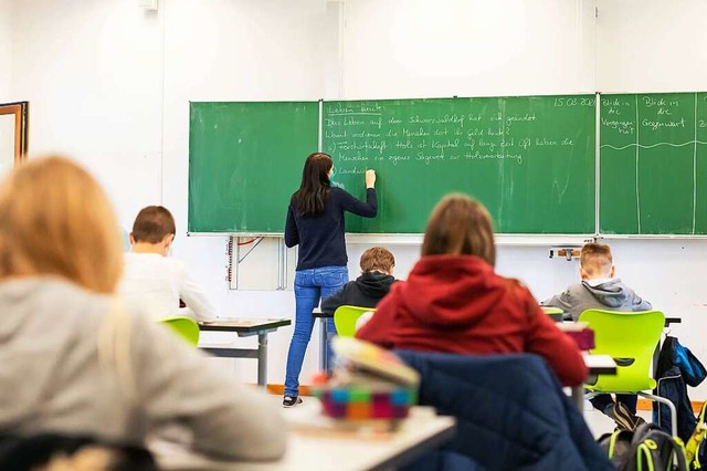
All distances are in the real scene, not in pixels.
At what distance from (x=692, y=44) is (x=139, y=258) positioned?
13.3 ft

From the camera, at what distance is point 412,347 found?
1.96 meters

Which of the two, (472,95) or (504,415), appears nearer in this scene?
(504,415)

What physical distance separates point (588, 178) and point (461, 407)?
396 cm

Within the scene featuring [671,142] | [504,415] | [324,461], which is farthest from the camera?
[671,142]

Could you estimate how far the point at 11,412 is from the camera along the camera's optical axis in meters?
0.97

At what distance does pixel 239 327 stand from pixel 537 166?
2790 mm

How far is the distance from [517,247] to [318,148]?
1518 mm

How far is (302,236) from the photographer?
5410 millimetres

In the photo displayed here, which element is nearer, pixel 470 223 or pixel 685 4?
pixel 470 223

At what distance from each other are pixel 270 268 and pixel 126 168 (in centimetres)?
136

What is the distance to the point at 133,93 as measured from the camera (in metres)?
6.33

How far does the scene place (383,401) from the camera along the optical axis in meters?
1.26

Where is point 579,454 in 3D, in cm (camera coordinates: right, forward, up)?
(49, 184, -48)

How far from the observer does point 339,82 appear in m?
5.84

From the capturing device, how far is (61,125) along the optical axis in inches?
255

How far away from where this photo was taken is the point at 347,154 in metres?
5.77

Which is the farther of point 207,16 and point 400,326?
point 207,16

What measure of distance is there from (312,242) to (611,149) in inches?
79.3

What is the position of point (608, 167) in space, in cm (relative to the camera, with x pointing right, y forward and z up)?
(164, 540, 44)

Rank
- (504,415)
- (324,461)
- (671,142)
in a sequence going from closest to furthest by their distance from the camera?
(324,461) → (504,415) → (671,142)

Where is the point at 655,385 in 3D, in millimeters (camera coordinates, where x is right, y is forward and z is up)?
(1448, 4023, -717)

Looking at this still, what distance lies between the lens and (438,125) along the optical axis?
5.65 metres
